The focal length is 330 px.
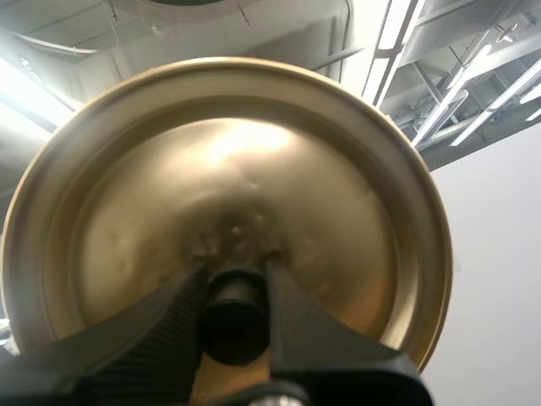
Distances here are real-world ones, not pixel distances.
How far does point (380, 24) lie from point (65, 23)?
1659 mm

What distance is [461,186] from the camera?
0.448 metres

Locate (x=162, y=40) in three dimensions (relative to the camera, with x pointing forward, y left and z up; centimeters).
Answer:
(173.8, 60.6, 86.3)

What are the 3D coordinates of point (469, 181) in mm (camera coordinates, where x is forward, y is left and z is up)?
(448, -265, 28)

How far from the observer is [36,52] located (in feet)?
5.607

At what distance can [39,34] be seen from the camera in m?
1.690

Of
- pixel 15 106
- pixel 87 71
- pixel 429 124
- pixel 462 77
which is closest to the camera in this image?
pixel 15 106

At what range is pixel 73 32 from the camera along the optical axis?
1729mm

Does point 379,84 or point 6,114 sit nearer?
point 6,114

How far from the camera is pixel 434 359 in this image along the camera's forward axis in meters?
0.407

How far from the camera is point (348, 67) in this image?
7.113 feet

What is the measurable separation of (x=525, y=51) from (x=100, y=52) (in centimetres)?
369.6

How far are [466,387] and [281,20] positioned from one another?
1.744 metres

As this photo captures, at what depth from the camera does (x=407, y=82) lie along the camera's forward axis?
3478mm

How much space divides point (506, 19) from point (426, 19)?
1.064 m

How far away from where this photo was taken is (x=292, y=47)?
186.4cm

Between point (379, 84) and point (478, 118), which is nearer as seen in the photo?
point (379, 84)

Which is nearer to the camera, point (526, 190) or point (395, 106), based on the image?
point (526, 190)

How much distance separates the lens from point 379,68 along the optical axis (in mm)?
2067

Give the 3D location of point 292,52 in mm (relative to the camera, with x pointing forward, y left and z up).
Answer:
(1891, -90, 867)

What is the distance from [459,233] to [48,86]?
2.031 metres

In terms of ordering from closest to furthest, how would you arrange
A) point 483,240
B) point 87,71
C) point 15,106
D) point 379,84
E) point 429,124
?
point 483,240 → point 15,106 → point 87,71 → point 379,84 → point 429,124

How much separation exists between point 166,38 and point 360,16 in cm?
104.1
